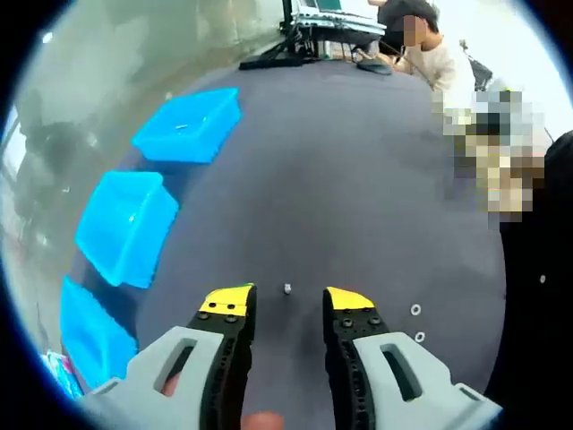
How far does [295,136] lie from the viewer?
237 mm

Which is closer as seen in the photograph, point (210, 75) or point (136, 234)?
point (136, 234)

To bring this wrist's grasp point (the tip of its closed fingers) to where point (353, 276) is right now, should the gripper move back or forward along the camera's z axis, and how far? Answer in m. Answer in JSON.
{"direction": "forward", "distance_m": 0.020}

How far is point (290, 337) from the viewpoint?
0.12m

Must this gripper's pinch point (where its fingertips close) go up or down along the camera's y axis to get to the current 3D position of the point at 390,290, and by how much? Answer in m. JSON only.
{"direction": "down", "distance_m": 0.020}

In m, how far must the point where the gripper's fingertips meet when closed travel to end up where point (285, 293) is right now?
0.03

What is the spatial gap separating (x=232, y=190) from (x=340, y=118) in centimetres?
18.5

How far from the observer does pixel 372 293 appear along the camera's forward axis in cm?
13.5

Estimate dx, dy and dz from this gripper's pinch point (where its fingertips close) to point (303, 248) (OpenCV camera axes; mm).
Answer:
(11, -15, 37)

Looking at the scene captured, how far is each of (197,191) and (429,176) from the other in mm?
283

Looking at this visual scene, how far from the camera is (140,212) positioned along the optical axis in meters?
0.14

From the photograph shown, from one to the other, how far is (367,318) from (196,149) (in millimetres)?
235

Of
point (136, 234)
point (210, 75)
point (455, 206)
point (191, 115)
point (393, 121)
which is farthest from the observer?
point (210, 75)

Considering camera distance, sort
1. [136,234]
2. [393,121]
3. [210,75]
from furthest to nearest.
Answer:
[210,75] > [393,121] > [136,234]

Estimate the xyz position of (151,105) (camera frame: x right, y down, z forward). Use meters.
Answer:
(-0.358, -0.260, 0.330)

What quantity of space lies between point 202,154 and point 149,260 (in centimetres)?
14.1

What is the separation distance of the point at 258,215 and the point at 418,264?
0.16m

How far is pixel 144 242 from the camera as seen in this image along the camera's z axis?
0.14m

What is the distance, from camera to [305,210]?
180 millimetres

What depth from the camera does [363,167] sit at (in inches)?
7.99

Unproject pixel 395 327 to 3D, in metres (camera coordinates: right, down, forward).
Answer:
(0.085, 0.099, 0.117)

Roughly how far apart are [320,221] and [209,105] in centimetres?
25.1

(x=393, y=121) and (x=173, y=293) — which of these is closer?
(x=173, y=293)

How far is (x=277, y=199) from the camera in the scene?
7.44 inches

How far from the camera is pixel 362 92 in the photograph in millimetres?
302

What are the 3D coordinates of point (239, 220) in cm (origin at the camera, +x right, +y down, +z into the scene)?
(-5.2, 1.3, 18.0)
